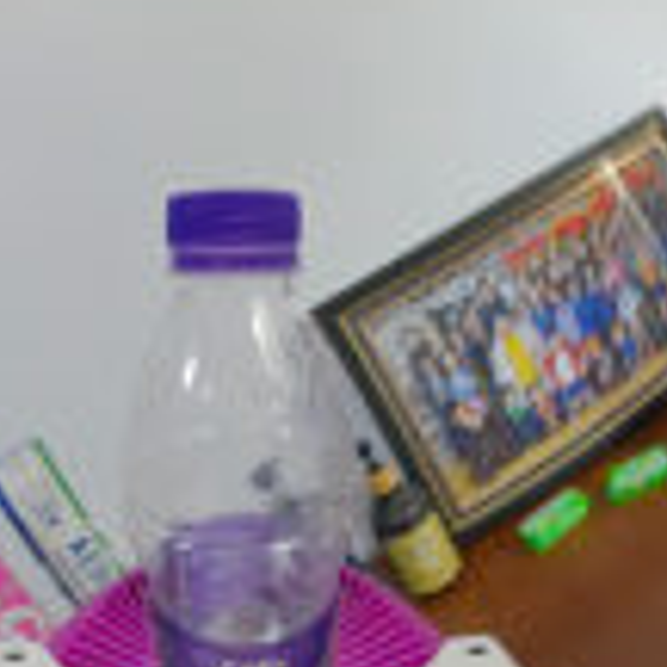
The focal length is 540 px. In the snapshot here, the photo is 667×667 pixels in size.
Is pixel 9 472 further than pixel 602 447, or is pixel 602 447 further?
pixel 602 447

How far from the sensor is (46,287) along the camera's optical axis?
2.574 ft

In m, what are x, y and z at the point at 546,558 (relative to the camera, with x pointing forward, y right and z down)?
(0.634, 0.295, 0.291)

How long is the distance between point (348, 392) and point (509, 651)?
1.458 feet

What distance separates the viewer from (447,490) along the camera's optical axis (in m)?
0.768

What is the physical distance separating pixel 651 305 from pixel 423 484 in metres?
0.474

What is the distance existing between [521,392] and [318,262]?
1.191 ft

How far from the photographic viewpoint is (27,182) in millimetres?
764

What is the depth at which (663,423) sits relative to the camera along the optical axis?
73.5 cm

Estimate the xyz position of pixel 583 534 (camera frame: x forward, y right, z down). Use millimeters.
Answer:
(634, 348, 260)

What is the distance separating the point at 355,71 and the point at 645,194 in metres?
0.519

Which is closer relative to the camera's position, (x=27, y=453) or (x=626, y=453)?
(x=27, y=453)

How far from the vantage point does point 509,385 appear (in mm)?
770

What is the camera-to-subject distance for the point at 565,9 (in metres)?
0.796

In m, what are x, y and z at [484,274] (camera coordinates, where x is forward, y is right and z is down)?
(0.772, 0.225, -0.086)

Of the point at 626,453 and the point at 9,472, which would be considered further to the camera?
the point at 626,453

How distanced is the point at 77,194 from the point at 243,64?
339 mm

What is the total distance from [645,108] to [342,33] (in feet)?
1.921

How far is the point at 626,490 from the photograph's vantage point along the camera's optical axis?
629 mm

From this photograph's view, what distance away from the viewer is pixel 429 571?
0.666 metres

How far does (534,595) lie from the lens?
1.907 ft
